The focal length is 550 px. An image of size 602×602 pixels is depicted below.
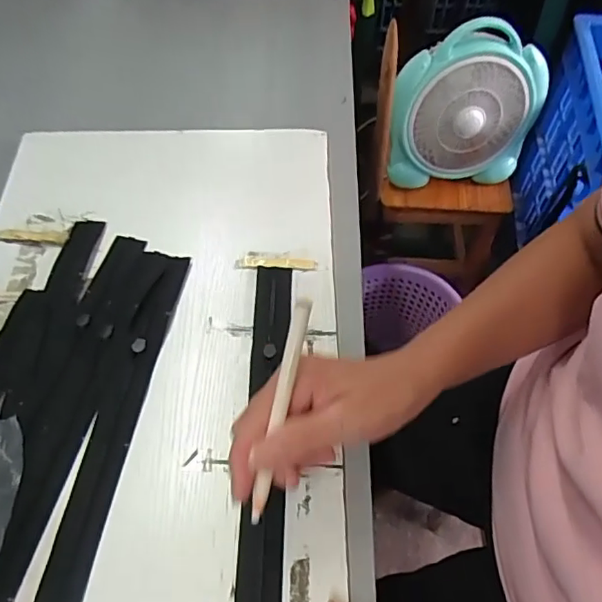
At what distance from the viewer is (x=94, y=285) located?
1.554 ft

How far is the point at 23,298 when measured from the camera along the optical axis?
1.528 feet

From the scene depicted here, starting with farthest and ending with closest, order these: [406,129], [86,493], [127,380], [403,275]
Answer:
1. [403,275]
2. [406,129]
3. [127,380]
4. [86,493]

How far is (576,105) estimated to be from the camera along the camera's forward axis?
3.181 ft

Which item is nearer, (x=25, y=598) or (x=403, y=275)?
(x=25, y=598)

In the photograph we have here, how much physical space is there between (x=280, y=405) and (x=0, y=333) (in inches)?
10.85

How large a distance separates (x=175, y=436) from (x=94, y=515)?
0.252 feet

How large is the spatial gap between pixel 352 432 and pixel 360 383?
0.098ft

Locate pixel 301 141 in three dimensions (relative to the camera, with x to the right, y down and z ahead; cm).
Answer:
(-0.1, -16.2, 59.6)

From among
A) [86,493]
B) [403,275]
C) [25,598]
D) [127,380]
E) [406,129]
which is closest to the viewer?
[25,598]

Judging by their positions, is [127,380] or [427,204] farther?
[427,204]

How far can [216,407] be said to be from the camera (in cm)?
40.9

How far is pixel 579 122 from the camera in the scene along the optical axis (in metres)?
0.95

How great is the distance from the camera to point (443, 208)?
3.165ft

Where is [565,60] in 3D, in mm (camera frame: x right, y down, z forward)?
(444, -398, 994)

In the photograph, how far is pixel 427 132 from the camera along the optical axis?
0.92 metres

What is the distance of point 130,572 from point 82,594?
1.27 inches

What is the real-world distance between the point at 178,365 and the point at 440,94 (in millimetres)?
658

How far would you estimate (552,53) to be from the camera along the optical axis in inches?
40.09

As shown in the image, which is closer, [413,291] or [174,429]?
[174,429]

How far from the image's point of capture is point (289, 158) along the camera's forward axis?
608 mm

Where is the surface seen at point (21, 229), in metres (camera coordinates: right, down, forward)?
(-0.259, -0.064, 0.512)

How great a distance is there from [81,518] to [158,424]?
0.272 ft
